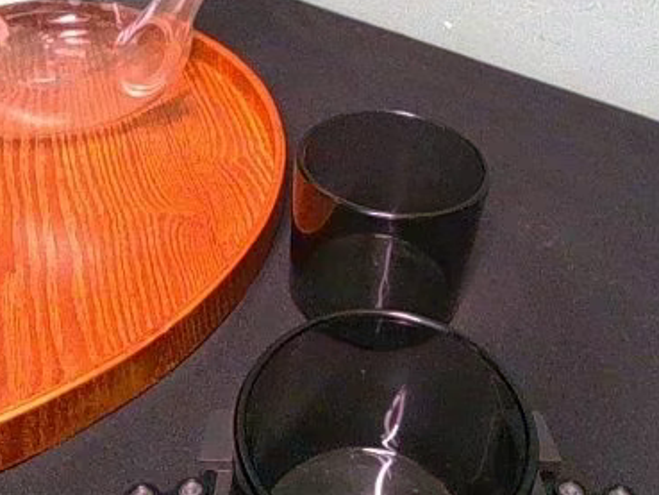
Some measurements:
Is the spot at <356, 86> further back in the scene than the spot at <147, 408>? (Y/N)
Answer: Y
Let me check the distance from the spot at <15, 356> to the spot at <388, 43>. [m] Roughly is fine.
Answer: 0.32 meters
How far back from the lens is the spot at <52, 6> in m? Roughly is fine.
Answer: 0.29 meters
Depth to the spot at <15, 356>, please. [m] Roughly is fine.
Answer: 0.23 meters
